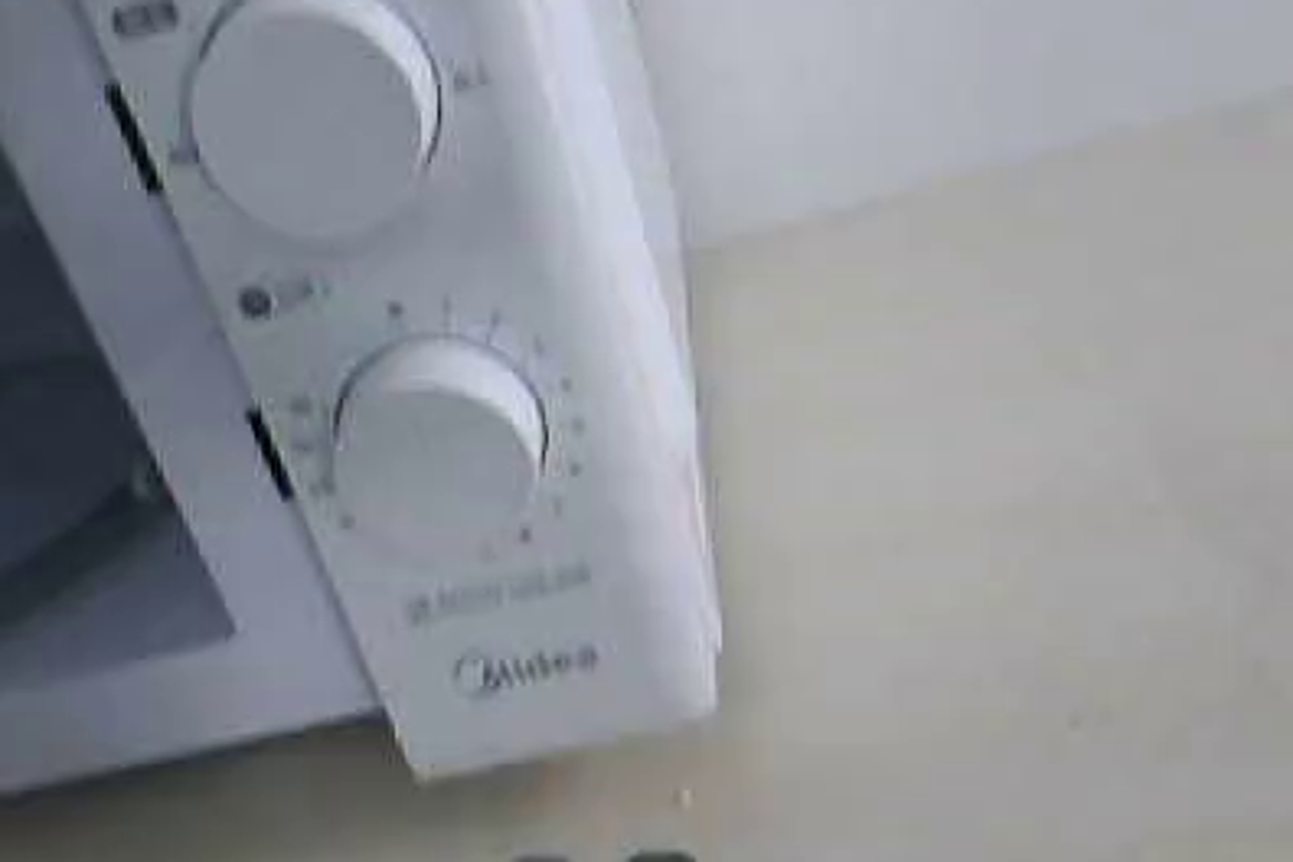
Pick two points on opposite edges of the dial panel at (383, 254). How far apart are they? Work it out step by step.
True size ≈ 8.7 cm
Opposite edges: (219, 323), (608, 161)
Size in pixels = √((608 - 219)² + (323 - 161)²) = 421 px
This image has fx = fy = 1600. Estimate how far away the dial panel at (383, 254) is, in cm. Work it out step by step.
Distance from the camera = focal length · true size / size in pixels = 1600 · 8.7 / 421 = 33.1 cm
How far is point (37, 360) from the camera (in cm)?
60.6
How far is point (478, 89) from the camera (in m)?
0.302
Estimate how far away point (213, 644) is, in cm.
41.2
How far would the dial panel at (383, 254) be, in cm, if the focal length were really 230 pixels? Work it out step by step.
Distance from the camera = focal length · true size / size in pixels = 230 · 8.7 / 421 = 4.8 cm
